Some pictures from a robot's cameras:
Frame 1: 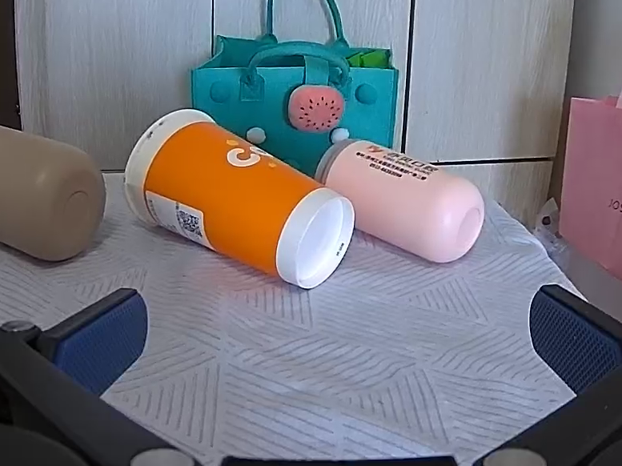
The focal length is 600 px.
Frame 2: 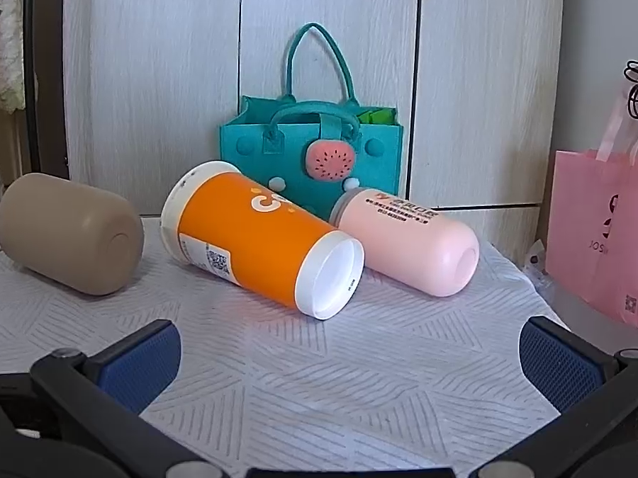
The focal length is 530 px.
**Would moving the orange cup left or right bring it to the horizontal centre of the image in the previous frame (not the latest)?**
right

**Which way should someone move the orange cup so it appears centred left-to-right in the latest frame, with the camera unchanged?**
right

